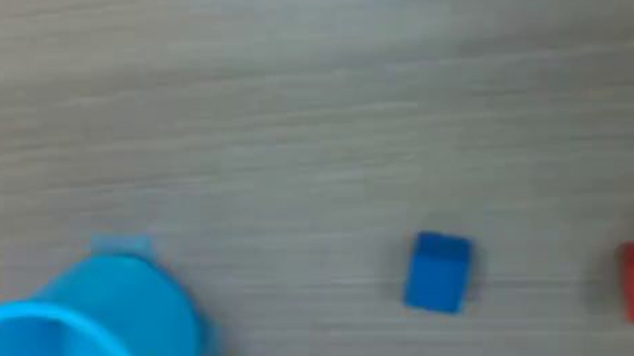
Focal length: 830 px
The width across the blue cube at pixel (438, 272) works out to 2.4 cm.
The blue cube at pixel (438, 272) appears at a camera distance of 35.9 cm.
